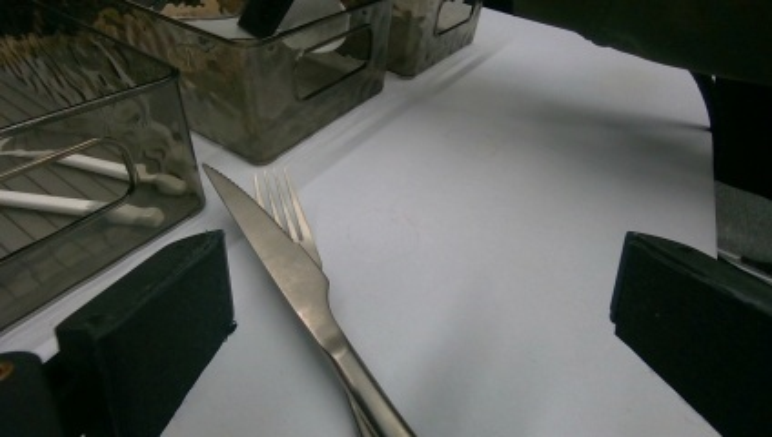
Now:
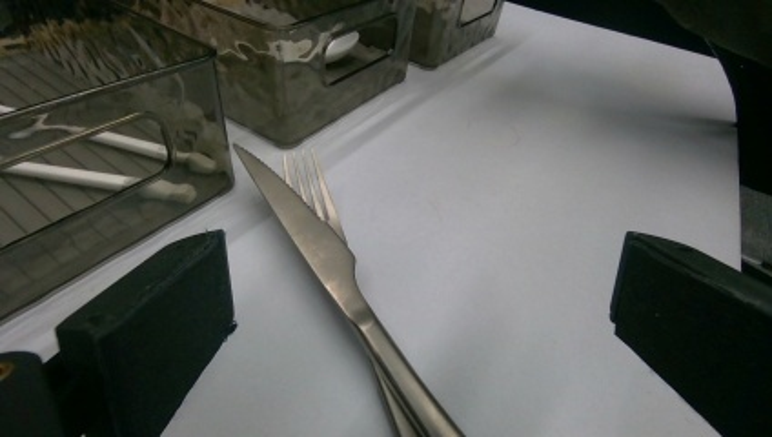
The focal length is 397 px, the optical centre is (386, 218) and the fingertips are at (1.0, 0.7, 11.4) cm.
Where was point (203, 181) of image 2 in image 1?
[172, 202]
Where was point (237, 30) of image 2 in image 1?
[205, 46]
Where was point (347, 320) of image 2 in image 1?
[320, 349]
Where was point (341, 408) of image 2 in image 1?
out of view
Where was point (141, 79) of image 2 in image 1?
[97, 103]
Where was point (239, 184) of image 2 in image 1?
[210, 205]
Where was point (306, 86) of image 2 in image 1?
[279, 101]
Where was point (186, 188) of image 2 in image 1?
[153, 211]
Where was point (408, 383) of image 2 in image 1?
[385, 416]
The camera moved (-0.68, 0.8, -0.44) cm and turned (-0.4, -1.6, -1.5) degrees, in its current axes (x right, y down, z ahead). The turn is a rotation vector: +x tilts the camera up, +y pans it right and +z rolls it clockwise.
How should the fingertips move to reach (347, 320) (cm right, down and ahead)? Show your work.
Same point in image 1: (320, 349)
Lens distortion: small
Corrected for the turn = (320, 349) rotated by (0.4, 1.6, 1.5) degrees = (328, 344)
Disparity in y = 344 - 320 = 24 px
Pixels from centre = 344 - 218 = 126 px
Depth = (focal length * move down - pixels from centre * move ahead) / disparity = (397 * 0.8 - 126 * (-0.44)) / 24 = (317.6 - (-55.44)) / 24 = 373.04 / 24 = 15.5 cm
Right of the camera = (x - centre x) * depth / focal length = (347 - 386) * 15.5 / 397 = -1.5 cm
Down from the camera = (y - centre y) * depth / focal length = (320 - 218) * 15.5 / 397 = 4.0 cm
Offset = (right, down, depth) - fingertips = (-1.5, 4.0, 15.5) - (1.0, 0.7, 11.4) = (-2.5, 3.3, 4.1) cm
Would closing now pinch that exact spot? no
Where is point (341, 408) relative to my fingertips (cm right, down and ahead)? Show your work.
Same point in image 1: out of view, so can't triangulate
Depth ~ 14.9 cm
Right of the camera = (x - centre x) * depth / focal length = (341 - 386) * 14.9 / 397 = -1.7 cm
Down from the camera = (y - centre y) * depth / focal length = (408 - 218) * 14.9 / 397 = 7.1 cm
Offset = (right, down, depth) - fingertips = (-1.7, 7.1, 14.9) - (1.0, 0.7, 11.4) = (-2.7, 6.4, 3.5) cm
Would closing now pinch that exact spot? no
